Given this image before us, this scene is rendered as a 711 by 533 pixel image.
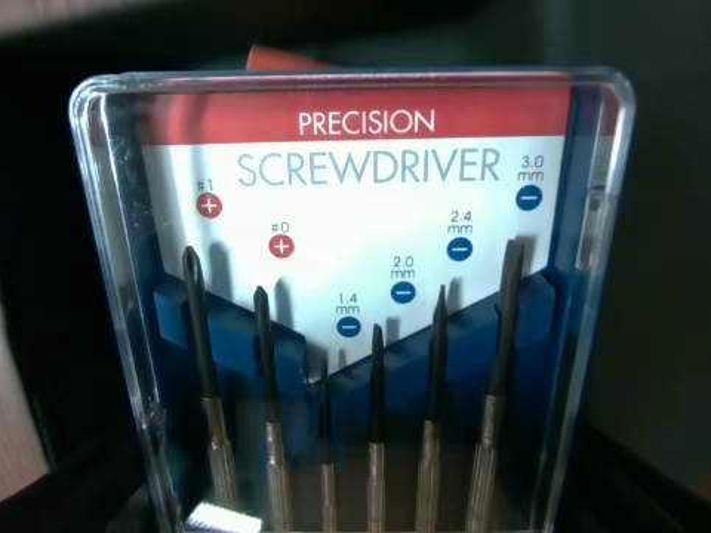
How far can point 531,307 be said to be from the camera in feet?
0.248

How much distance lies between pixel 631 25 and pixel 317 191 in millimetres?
212

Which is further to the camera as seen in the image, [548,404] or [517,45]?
[517,45]

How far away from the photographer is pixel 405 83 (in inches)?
2.64

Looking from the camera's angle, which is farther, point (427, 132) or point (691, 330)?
point (691, 330)

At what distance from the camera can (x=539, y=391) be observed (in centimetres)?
8.0

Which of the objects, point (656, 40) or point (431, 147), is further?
point (656, 40)

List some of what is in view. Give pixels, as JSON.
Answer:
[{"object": "clear case", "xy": [354, 296]}]

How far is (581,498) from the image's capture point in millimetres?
71

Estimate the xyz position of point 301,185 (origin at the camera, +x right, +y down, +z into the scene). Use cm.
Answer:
(-0.8, -1.2, 7.3)

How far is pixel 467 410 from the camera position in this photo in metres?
0.081

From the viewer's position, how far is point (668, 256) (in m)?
0.236

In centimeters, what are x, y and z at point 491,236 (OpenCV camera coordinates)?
(2.1, -0.5, 7.6)

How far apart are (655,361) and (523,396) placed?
8.37 inches

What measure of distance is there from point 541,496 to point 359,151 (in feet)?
0.216

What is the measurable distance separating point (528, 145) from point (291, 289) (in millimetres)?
42

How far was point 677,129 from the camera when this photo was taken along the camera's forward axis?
0.222m

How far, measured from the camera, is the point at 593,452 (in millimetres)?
74
